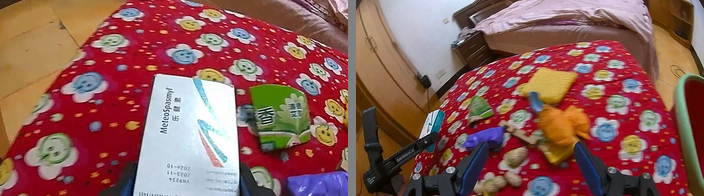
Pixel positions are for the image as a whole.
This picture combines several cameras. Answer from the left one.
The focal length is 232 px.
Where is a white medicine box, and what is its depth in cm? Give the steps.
Location: (188, 145)
Opposite edges: (139, 152), (239, 163)
Size in the image = sqrt((239 - 139)**2 + (163 - 152)**2) = 101 px
Physical size ~ 4.8 cm
Distance from the camera = focal length * physical size / size in the image = 232 * 4.8 / 101 = 11.0 cm
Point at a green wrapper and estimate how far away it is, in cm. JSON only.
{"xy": [279, 119], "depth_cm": 19.2}
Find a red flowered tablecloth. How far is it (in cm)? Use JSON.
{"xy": [117, 123], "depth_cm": 18.3}
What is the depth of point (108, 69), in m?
0.221
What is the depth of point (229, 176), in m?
0.104
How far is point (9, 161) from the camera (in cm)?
13.8
